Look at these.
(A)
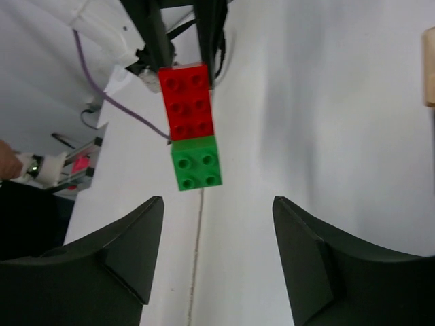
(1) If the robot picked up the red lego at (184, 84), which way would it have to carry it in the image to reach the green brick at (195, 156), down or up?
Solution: down
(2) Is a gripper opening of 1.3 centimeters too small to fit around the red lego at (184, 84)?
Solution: yes
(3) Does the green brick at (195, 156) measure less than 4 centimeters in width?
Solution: yes
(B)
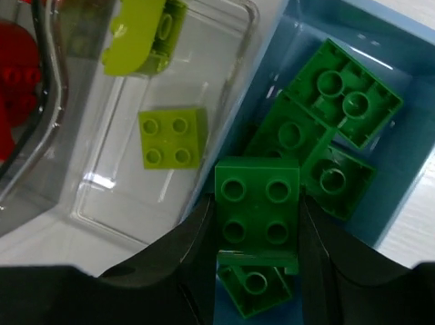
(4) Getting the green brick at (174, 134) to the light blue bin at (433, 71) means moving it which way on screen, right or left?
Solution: right
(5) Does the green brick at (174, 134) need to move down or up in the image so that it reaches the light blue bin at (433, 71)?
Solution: up
